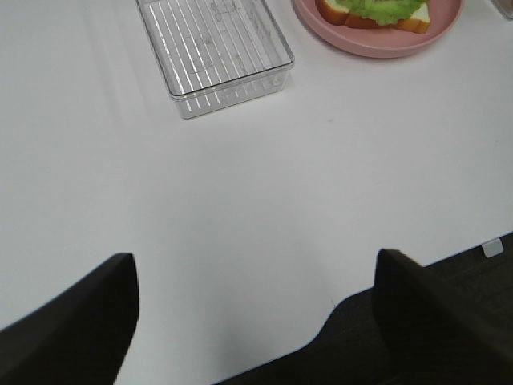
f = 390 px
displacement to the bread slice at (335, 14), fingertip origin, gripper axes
Right: 10.0cm / up: 8.3cm / forward: 40.2cm.
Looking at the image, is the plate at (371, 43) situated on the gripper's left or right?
Right.
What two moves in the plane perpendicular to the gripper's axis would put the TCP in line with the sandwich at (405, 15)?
Right: 18.0cm / up: 8.1cm.
